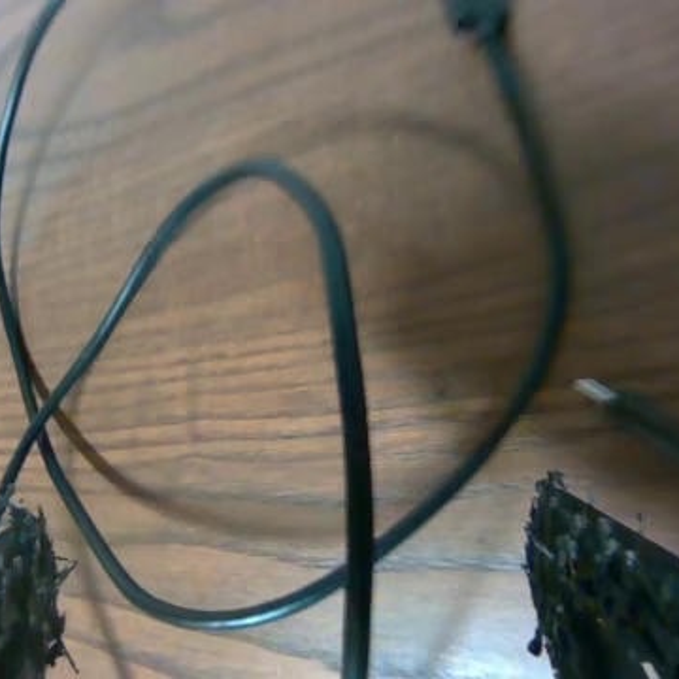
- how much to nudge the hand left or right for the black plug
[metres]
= right: 0.058
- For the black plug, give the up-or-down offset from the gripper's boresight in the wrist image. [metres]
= up: 0.079
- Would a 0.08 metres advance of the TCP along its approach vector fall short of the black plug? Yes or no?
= yes
